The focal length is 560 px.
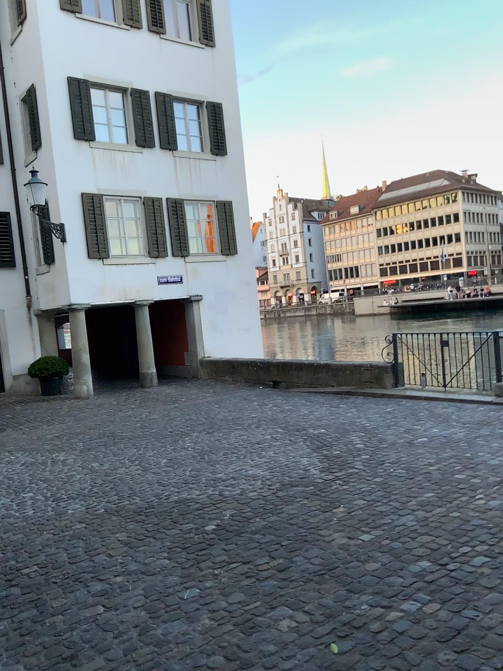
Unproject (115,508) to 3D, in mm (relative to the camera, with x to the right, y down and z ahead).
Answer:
(-1135, 1515, 4676)

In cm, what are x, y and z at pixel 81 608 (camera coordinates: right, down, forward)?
(-93, 154, 306)

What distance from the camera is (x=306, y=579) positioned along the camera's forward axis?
3135mm

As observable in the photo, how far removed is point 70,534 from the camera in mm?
4176

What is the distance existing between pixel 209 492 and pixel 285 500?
73cm

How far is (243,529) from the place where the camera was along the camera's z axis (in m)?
3.96

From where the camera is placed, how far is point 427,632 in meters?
2.54

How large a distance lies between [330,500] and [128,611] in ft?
6.32

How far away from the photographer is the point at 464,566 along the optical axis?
3111 millimetres

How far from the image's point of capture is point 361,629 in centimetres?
260

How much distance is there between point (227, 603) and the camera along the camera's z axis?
2.95 meters

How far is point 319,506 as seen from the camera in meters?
4.31

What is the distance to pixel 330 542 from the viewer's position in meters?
3.61

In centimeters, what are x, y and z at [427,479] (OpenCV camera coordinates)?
(148, 127, 468)
